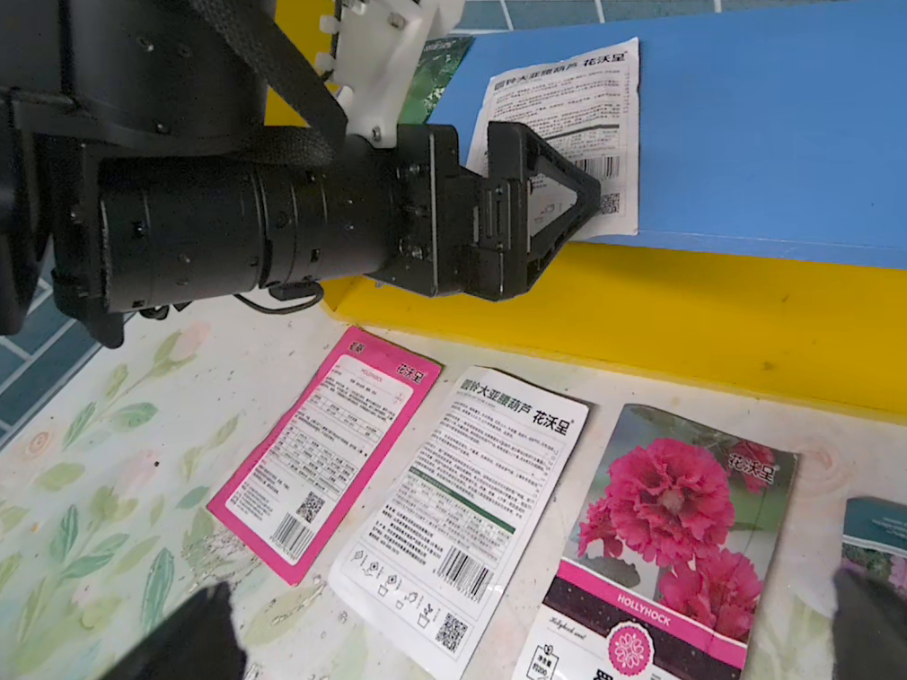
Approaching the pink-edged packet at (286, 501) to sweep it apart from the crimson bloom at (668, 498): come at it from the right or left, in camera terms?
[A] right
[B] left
[A]
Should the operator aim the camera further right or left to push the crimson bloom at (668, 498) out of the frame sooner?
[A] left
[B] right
[A]
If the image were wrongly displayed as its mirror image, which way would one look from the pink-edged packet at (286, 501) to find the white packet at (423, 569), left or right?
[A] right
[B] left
[B]
